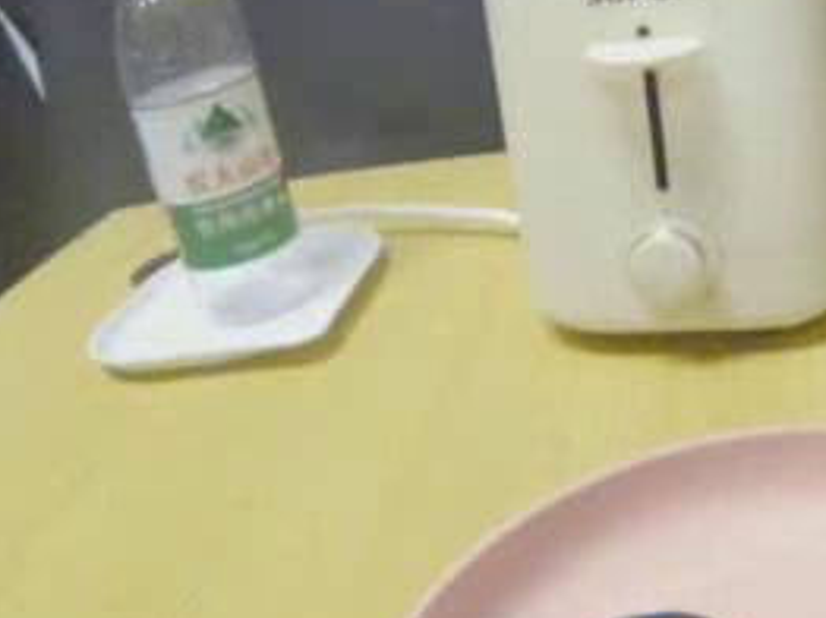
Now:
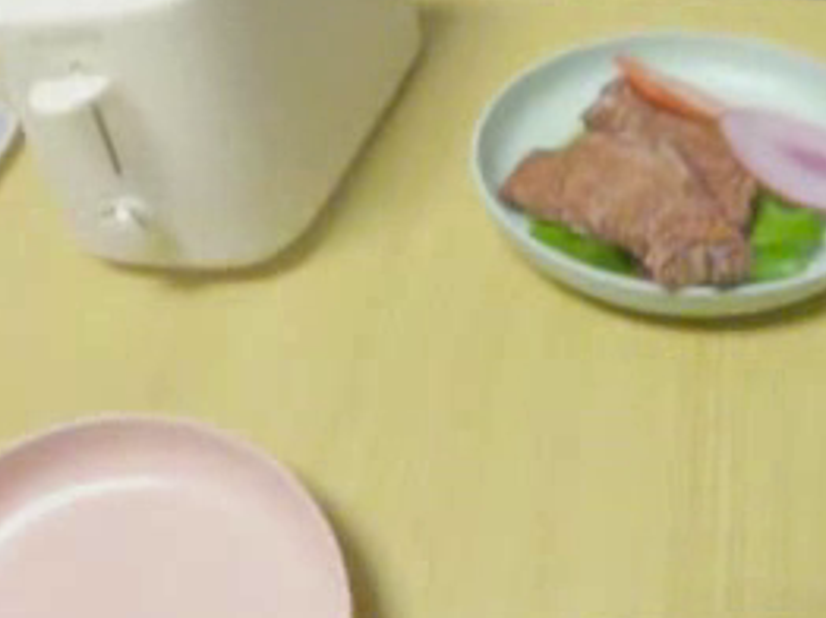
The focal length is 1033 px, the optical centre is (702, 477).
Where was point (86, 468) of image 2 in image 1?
[700, 508]
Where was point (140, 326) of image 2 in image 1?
[655, 400]
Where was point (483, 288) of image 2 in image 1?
out of view
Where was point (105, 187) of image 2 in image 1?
[640, 208]
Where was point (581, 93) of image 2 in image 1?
out of view
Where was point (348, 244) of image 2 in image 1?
out of view
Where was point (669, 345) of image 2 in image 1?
out of view
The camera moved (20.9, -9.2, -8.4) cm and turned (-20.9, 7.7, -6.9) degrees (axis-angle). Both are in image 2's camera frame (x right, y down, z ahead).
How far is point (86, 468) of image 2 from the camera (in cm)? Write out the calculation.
In image 1: (700, 508)
Lens distortion: too large to triangulate
Estimated depth ≈ 35.6 cm
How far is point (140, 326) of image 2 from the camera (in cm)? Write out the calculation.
In image 1: (655, 400)
Lens distortion: too large to triangulate
Estimated depth ≈ 42.0 cm
